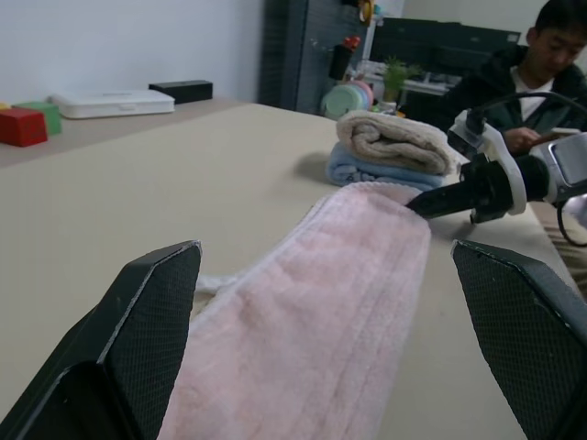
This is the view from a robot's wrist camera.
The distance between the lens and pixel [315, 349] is 8.4 in.
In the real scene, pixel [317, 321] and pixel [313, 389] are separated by 2.0 in, point to point.
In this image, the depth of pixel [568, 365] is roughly 2.4 in.
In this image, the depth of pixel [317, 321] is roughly 9.3 in.
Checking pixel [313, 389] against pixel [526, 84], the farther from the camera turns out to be pixel [526, 84].
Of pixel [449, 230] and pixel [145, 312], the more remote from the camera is pixel [449, 230].
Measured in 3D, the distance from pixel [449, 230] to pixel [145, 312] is 15.0 in.
